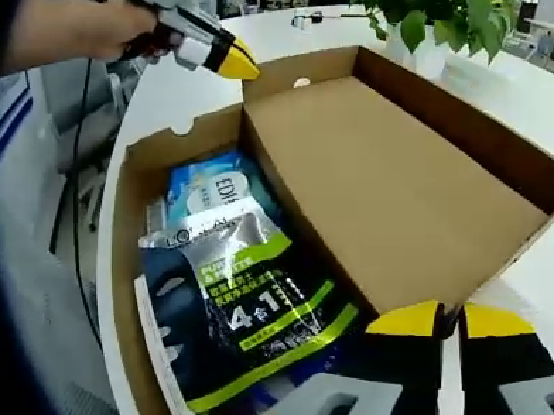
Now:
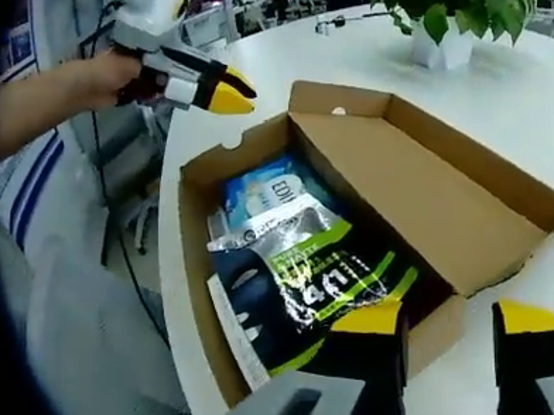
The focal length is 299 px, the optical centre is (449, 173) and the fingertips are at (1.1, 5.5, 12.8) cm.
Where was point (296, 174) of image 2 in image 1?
[243, 172]
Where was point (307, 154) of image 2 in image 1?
[255, 151]
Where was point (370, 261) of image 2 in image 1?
[306, 288]
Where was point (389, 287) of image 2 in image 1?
[323, 322]
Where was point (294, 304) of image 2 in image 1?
[218, 326]
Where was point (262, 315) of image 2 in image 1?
[184, 333]
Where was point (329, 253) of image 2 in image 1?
[263, 271]
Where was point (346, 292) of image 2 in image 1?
[276, 321]
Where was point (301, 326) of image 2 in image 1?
[224, 354]
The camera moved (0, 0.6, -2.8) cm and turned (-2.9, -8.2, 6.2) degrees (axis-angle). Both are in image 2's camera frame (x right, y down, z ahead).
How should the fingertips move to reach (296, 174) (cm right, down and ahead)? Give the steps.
In image 1: (243, 172)
Lens distortion: too large to triangulate
Depth ≈ 31.2 cm
Right of the camera ≈ -17.7 cm
Down from the camera ≈ 0.1 cm
Offset = (right, down, depth) − fingertips = (-17.7, 0.1, 31.2) − (1.1, 5.5, 12.8) = (-18.8, -5.4, 18.4) cm
Would closing now pinch that exact spot? no
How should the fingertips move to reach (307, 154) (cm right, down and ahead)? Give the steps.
In image 1: (255, 151)
Lens distortion: too large to triangulate
Depth ≈ 29.6 cm
Right of the camera ≈ -15.4 cm
Down from the camera ≈ -2.0 cm
Offset = (right, down, depth) − fingertips = (-15.4, -2.0, 29.6) − (1.1, 5.5, 12.8) = (-16.5, -7.5, 16.8) cm
Would closing now pinch that exact spot? no
